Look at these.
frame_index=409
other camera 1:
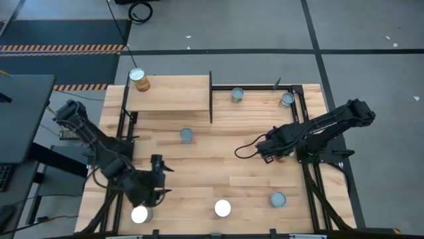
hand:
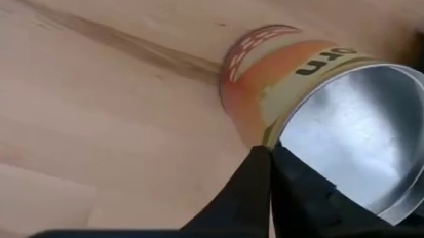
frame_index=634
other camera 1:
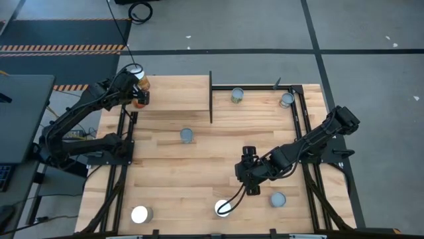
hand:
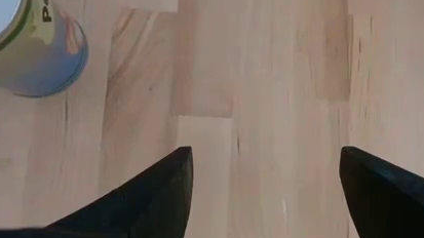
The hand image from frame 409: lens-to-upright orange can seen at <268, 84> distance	0.130 m.
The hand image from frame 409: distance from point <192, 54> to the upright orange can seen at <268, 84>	0.070 m.
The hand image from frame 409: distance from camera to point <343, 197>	0.070 m.
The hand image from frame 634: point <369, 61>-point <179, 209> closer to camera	Point <179, 209>.
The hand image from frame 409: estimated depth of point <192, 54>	0.187 m.
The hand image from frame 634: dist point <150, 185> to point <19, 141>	0.199 m.
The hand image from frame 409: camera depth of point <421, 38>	0.199 m.
